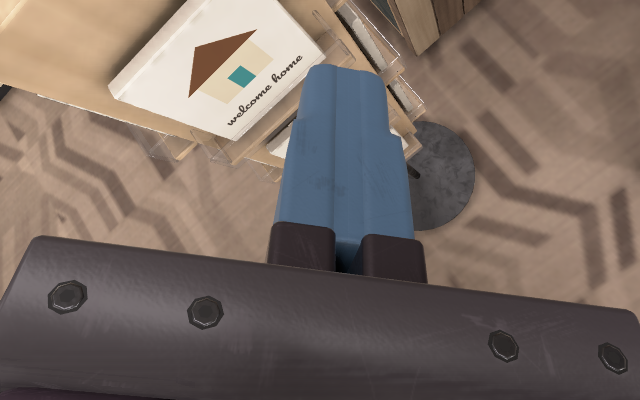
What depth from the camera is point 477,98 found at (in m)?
1.546

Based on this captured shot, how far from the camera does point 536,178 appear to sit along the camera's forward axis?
146.8 cm

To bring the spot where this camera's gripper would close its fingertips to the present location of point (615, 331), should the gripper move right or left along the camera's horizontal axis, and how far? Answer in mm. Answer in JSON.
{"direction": "right", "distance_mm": 43}

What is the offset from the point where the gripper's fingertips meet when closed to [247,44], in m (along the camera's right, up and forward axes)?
(-0.051, 0.081, 0.174)

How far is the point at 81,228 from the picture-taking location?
2105 mm

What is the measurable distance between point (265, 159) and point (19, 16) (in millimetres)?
314

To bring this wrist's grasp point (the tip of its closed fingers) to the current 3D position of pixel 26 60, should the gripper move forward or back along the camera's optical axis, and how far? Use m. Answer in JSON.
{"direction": "forward", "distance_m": 0.109}

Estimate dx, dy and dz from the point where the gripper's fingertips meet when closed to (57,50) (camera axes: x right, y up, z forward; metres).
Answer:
(-0.143, 0.058, 0.115)

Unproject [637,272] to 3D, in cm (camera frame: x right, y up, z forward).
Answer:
(93.9, -21.4, 135.9)

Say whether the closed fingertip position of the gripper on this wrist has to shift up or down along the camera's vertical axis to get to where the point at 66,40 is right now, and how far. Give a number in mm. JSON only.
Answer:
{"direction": "up", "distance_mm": 62}

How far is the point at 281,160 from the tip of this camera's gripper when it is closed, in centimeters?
42.2

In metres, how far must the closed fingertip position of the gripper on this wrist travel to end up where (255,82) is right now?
0.231

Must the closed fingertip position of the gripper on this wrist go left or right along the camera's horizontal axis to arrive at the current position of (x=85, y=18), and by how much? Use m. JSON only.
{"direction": "left", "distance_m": 0.125}

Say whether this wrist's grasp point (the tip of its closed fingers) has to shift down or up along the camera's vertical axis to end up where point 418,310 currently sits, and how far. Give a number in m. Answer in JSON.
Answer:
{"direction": "down", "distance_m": 0.038}

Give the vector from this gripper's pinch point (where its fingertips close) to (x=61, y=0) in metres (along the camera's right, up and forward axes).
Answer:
(-0.129, 0.075, 0.094)

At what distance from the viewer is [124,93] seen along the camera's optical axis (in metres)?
0.272

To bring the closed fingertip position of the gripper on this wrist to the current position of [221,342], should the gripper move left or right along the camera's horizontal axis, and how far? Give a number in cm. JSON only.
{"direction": "left", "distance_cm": 1.6}

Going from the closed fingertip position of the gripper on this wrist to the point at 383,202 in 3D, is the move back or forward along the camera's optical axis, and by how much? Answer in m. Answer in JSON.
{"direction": "back", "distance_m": 0.041}

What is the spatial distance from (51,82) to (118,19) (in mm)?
53
